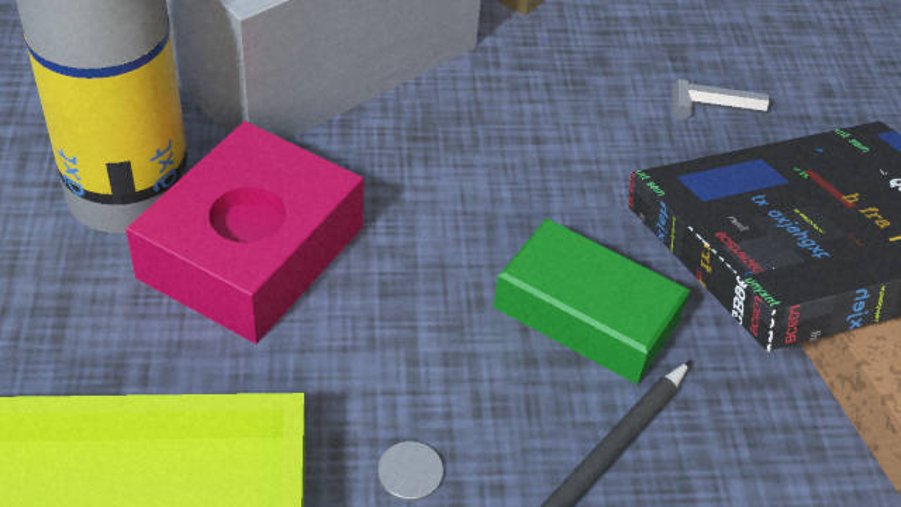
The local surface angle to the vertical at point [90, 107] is 0 degrees.
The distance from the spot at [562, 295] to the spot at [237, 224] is 11.5 centimetres.
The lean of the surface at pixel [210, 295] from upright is 0 degrees.
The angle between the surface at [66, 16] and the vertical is 21 degrees.
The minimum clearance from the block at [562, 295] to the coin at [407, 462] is 6.1 centimetres.
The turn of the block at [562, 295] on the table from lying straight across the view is 33 degrees.
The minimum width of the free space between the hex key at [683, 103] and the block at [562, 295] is 9.7 centimetres.
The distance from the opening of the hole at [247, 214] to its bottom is 0.8 centimetres.
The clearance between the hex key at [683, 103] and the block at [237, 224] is 14.2 centimetres.
